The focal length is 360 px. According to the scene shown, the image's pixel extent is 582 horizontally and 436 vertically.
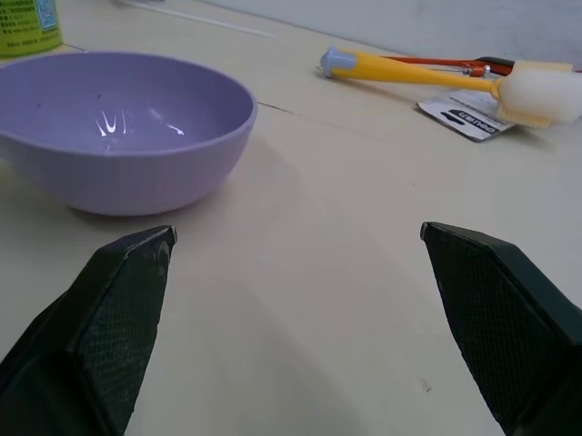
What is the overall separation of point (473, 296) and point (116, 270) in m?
0.073

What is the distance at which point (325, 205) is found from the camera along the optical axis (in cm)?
23.1

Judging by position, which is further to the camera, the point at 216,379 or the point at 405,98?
the point at 405,98

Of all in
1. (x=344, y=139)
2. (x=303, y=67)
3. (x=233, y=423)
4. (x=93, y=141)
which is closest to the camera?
(x=233, y=423)

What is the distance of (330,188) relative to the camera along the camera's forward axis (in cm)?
24.8

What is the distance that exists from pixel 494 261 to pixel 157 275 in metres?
0.075

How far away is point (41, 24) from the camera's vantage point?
338 mm

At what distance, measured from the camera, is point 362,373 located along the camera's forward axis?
14.1 centimetres

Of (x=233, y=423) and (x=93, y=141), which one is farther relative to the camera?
(x=93, y=141)

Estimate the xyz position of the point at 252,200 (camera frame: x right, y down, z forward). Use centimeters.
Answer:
(-2.1, -1.1, 22.5)

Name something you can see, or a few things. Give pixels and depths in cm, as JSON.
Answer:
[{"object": "bowl", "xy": [123, 126], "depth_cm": 23.6}]

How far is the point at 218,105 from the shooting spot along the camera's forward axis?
0.762 ft

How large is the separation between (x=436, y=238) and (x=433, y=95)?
1.314ft

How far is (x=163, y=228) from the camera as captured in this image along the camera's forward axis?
9.6 cm

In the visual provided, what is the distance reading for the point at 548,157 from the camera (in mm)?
349

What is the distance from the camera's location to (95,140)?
22.5cm

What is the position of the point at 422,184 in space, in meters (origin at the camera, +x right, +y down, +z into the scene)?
(0.103, -0.025, 0.270)
